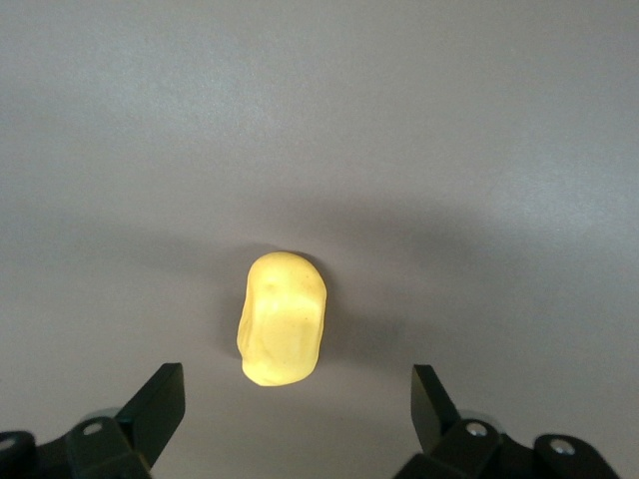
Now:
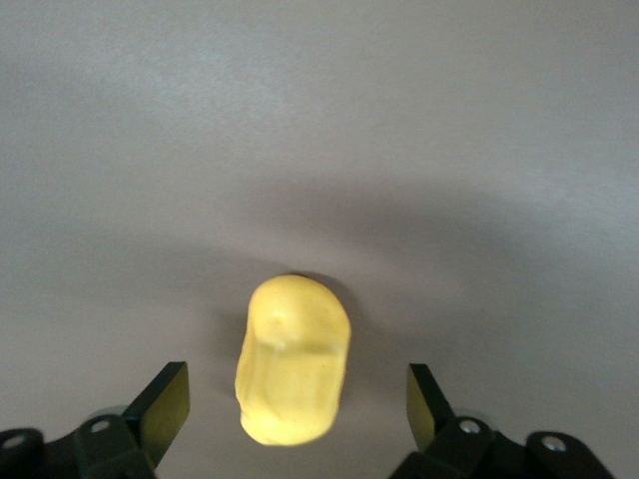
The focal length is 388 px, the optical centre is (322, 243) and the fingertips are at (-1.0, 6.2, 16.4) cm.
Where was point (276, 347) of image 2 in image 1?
[269, 306]
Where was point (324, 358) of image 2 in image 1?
[307, 313]
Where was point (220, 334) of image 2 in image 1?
[221, 303]
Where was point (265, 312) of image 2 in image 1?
[260, 279]
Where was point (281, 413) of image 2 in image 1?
[274, 356]
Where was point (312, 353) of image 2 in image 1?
[297, 309]
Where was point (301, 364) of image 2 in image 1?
[289, 318]
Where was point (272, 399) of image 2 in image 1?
[266, 345]
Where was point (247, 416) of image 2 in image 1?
[247, 361]
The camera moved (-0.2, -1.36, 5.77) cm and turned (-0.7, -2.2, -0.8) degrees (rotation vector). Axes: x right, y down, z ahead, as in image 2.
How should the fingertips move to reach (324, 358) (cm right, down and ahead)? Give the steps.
In image 1: (307, 313)
Lens distortion: small
Without the rotation = (307, 313) rotated by (0.7, 2.2, 0.8) degrees = (321, 308)
Disparity in y = 308 − 358 = -50 px
Pixels from centre = 308 − 243 = 65 px
Depth = (focal length × move down − pixels from centre × move ahead) ÷ disparity = (388 × (-1.36) − 65 × 5.77) ÷ (-50) = (-527.68 − 375.05) ÷ (-50) = -902.73 ÷ (-50) = 18.1 cm
Right of the camera = (x − centre x) × depth ÷ focal length = (324 − 322) × 18.1 ÷ 388 = 0.1 cm
Down from the camera = (y − centre y) × depth ÷ focal length = (358 − 243) × 18.1 ÷ 388 = 5.4 cm
Offset = (right, down, depth) − fingertips = (0.1, 5.4, 18.1) − (-1.0, 6.2, 16.4) = (1.1, -0.8, 1.7) cm
Between the fingers? no
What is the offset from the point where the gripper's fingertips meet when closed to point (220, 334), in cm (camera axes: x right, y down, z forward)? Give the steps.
In image 1: (221, 303)
Lens distortion: small
Without the rotation = (221, 303) rotated by (0.7, 2.2, 0.8) degrees = (236, 296)
Disparity in y = 296 − 334 = -38 px
Pixels from centre = 296 − 243 = 53 px
Depth = (focal length × move down − pixels from centre × move ahead) ÷ disparity = (388 × (-1.36) − 53 × 5.77) ÷ (-38) = (-527.68 − 305.81) ÷ (-38) = -833.49 ÷ (-38) = 21.9 cm
Right of the camera = (x − centre x) × depth ÷ focal length = (220 − 322) × 21.9 ÷ 388 = -5.8 cm
Down from the camera = (y − centre y) × depth ÷ focal length = (334 − 243) × 21.9 ÷ 388 = 5.1 cm
Offset = (right, down, depth) − fingertips = (-5.8, 5.1, 21.9) − (-1.0, 6.2, 16.4) = (-4.8, -1.1, 5.5) cm
Between the fingers? no
